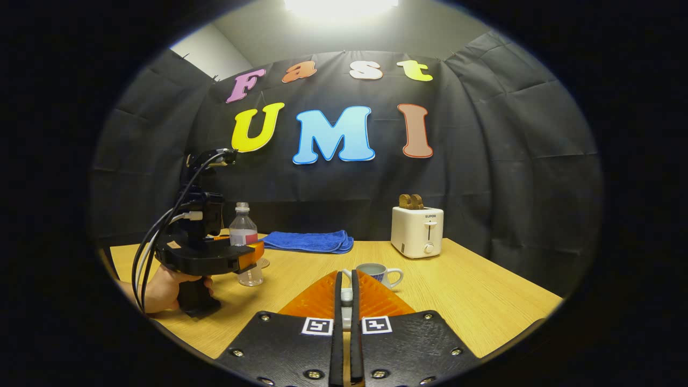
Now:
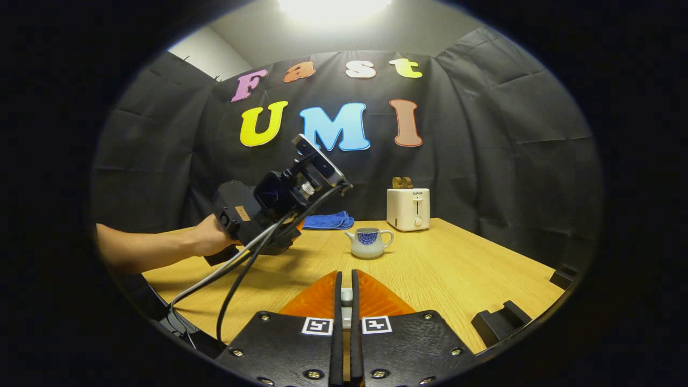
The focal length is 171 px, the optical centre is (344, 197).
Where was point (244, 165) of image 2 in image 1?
[236, 173]
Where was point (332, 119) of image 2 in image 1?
[332, 124]
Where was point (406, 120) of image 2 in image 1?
[415, 127]
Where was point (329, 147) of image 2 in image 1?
[327, 156]
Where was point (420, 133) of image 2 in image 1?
[430, 143]
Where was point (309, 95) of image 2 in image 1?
[308, 97]
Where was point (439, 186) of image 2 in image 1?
[450, 203]
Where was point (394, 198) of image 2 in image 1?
[402, 220]
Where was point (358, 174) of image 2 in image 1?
[360, 188]
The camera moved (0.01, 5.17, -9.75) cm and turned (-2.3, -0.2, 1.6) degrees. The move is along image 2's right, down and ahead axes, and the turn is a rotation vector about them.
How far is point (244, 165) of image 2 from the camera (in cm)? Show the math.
In image 1: (236, 173)
Lens distortion: too large to triangulate
Depth ≈ 79.7 cm
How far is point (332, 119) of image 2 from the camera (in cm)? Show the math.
In image 1: (332, 124)
Lens distortion: too large to triangulate
Depth ≈ 77.6 cm
